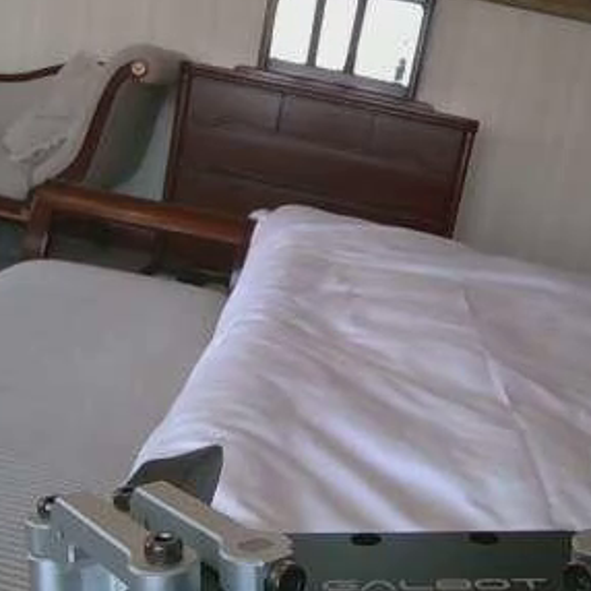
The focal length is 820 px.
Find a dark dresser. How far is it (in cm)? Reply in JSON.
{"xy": [263, 139], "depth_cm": 311.3}
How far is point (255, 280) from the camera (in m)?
1.227
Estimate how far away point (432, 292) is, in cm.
120.7
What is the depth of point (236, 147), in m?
3.117
